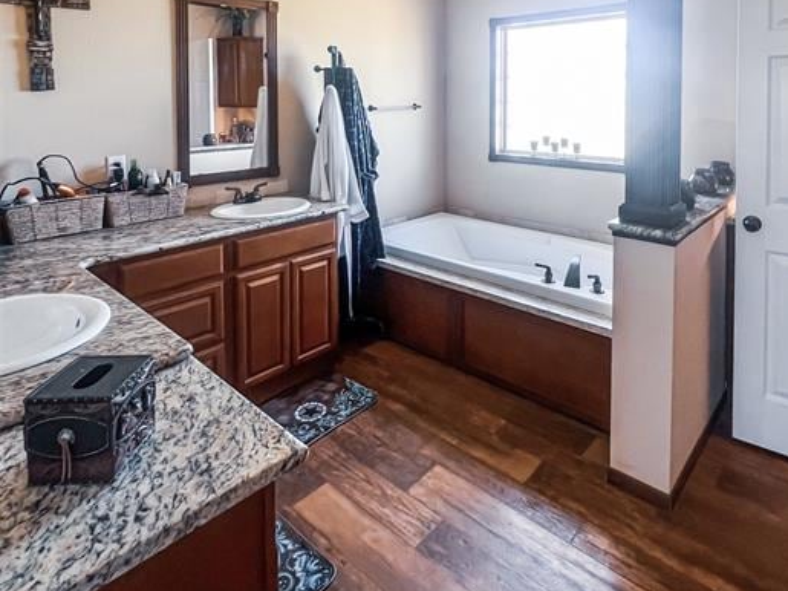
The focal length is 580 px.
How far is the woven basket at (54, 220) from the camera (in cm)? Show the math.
Edges: (3, 227), (104, 212)
Real span ≈ 39.2 cm
Apparent span = √((104 − 3)² + (227 − 212)²) = 102 px
Depth = focal length × real span ÷ apparent span = 580 × 39.2 ÷ 102 = 222.9 cm
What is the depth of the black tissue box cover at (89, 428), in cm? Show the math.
Edges: (23, 418), (155, 418)
Real span ≈ 18.3 cm
Apparent span = 155 − 23 = 132 px
Depth = focal length × real span ÷ apparent span = 580 × 18.3 ÷ 132 = 80.4 cm
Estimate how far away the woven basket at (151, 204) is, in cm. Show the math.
Edges: (104, 212), (186, 200)
Real span ≈ 36.1 cm
Apparent span = √((186 − 104)² + (212 − 200)²) = 83 px
Depth = focal length × real span ÷ apparent span = 580 × 36.1 ÷ 83 = 252.3 cm
